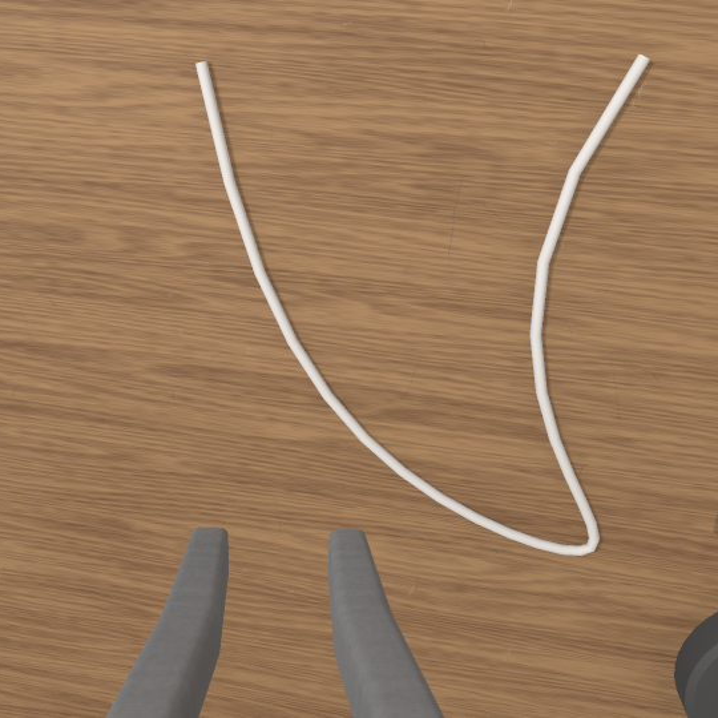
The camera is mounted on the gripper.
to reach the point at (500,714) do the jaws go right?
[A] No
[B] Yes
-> [B]
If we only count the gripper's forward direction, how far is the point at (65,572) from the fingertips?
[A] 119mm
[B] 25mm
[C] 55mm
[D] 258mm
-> [D]
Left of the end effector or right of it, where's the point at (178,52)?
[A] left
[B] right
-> [A]
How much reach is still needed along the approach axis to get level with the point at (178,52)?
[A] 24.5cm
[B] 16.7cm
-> [A]
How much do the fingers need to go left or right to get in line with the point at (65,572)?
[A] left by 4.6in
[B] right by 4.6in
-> [A]
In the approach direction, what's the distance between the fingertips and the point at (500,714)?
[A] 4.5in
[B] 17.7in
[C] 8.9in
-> [C]
